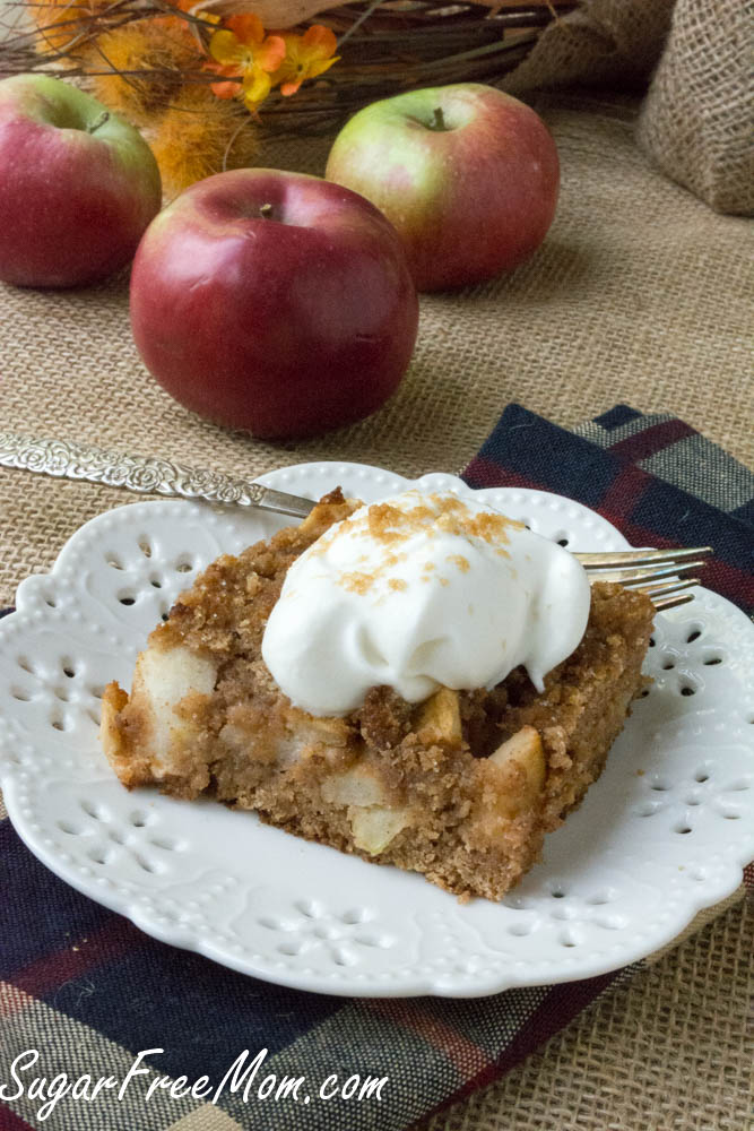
the whipped cream dollop real-world length (mm)	60
the apple crumb cake slice real-world length (mm)	94
3D dist the silver fork @ (649, 571) to the apple crumb cake slice @ (381, 749) (mm)	89
the red apple @ (274, 302) width estimate (mm)	72
